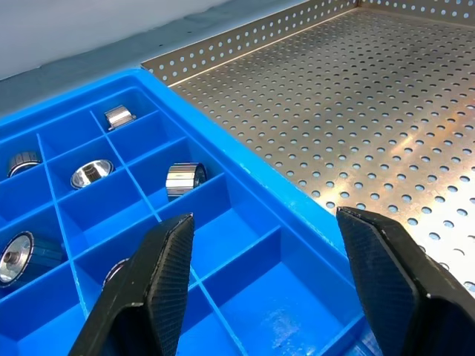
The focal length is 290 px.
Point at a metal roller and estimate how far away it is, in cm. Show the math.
Pixel: (185, 177)
Opposite edges: (166, 185), (203, 167)
Size in pixels = sqrt((203 - 166)^2 + (185 - 167)^2) = 41 px
True size: about 3.1 cm
Distance = focal length * true size / size in pixels = 290 * 3.1 / 41 = 21.9 cm
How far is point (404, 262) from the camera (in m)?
0.067
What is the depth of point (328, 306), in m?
0.155
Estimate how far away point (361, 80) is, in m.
0.332
